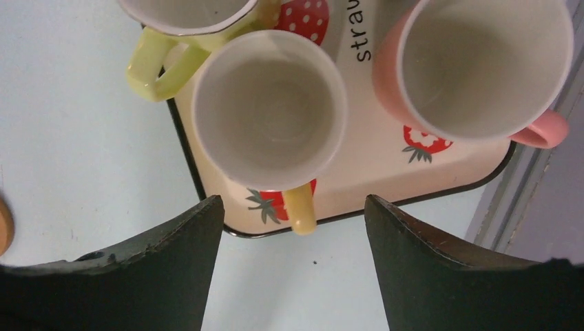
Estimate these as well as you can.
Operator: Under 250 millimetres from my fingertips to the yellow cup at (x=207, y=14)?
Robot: yes
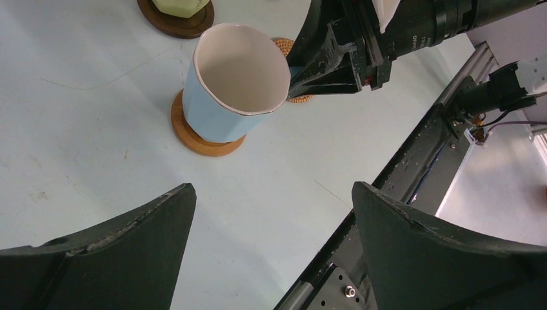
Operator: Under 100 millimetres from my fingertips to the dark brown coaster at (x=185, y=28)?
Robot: no
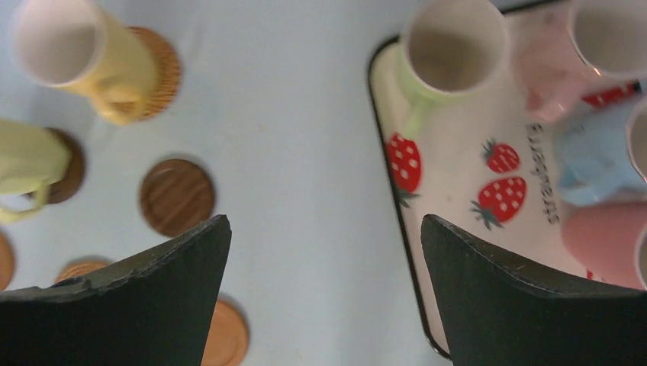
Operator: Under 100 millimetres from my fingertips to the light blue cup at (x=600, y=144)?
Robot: no
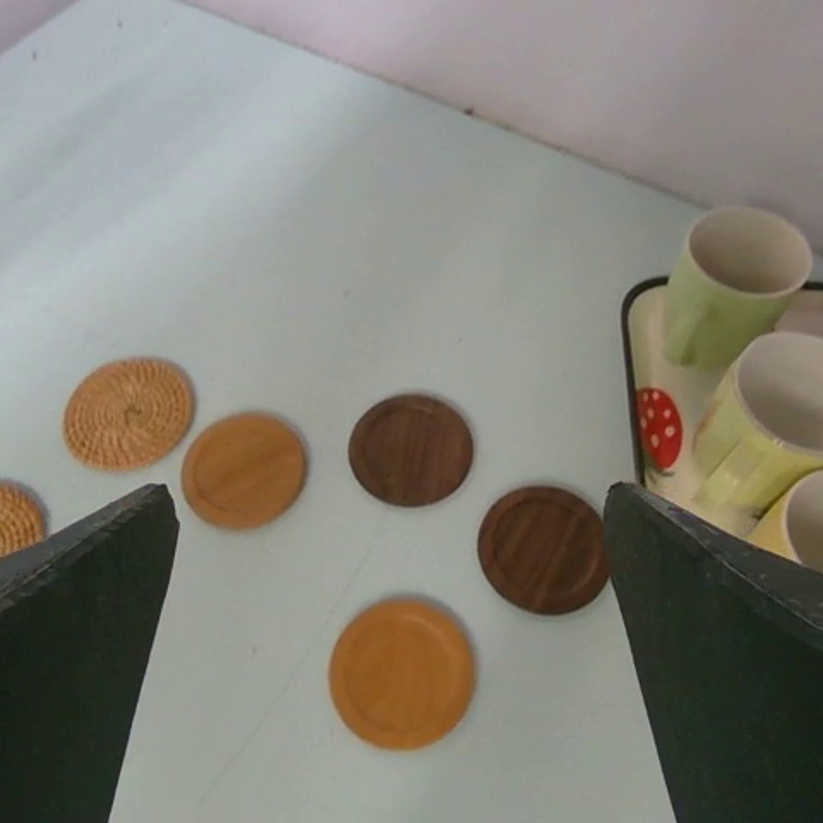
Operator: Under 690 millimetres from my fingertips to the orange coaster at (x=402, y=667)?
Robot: yes
